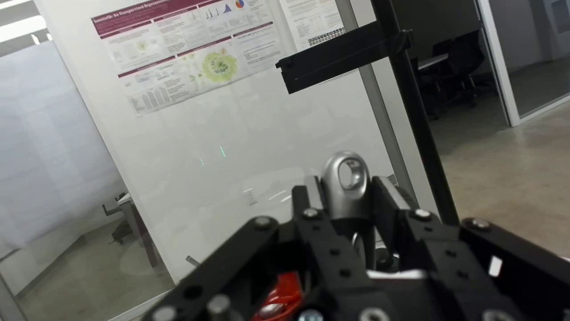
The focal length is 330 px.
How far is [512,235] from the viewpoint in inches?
4.52

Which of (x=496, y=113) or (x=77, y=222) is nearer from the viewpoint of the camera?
(x=77, y=222)

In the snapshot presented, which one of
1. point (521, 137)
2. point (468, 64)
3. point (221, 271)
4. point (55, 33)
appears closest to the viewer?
point (221, 271)

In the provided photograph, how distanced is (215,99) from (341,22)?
165.4 cm

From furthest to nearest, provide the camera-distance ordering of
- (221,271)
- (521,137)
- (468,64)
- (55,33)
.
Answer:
(468,64) > (521,137) > (55,33) > (221,271)

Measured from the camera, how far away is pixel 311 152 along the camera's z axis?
2.68 m

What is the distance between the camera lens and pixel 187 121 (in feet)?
7.86

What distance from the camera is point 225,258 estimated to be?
0.10m

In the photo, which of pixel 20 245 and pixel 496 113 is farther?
pixel 496 113

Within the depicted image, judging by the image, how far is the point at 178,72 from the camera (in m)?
2.37

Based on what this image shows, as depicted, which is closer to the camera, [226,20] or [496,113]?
[226,20]

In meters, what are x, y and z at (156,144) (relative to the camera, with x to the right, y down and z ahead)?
(-0.921, -0.114, 2.348)

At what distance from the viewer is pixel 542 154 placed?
2.86 meters

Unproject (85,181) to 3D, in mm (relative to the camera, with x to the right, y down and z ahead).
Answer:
(-1399, 149, 2306)

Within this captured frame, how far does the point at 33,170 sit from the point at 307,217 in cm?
268.5

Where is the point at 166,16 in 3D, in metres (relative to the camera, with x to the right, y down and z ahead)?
(-0.835, -1.016, 2.314)

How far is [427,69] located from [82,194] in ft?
14.00

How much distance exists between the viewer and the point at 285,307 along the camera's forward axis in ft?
1.96

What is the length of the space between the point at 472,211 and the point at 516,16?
3.16 m

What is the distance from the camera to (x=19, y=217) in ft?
7.22

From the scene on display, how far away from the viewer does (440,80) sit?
14.823 feet

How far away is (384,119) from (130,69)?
1.96 metres

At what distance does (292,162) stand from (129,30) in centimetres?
150.2
